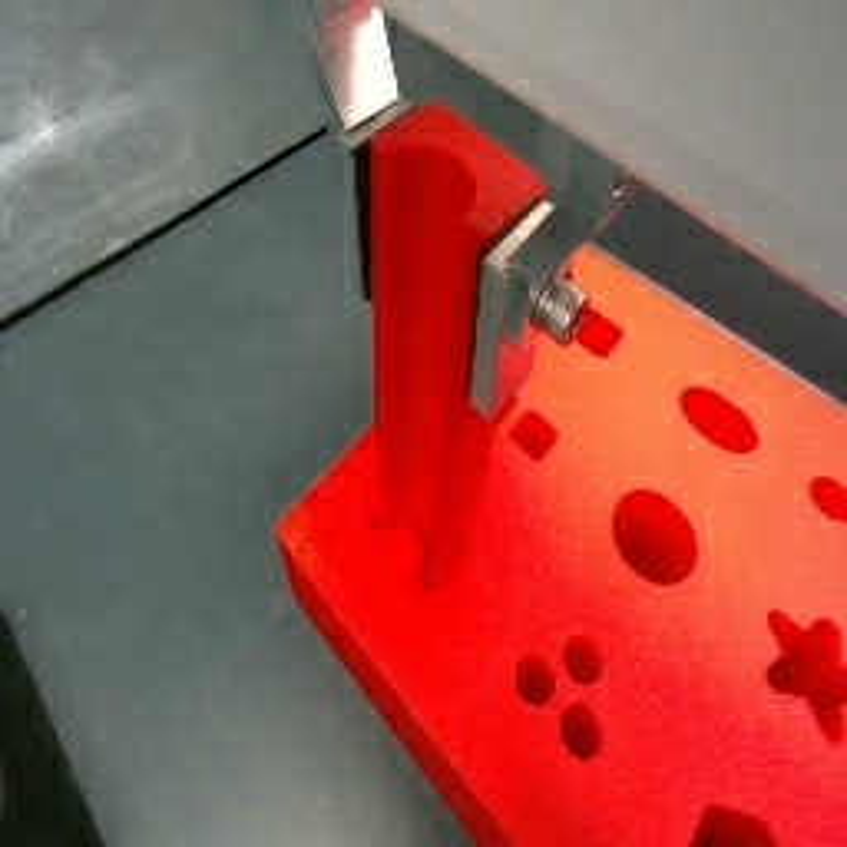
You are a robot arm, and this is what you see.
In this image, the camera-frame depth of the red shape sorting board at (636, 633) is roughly 201 mm.
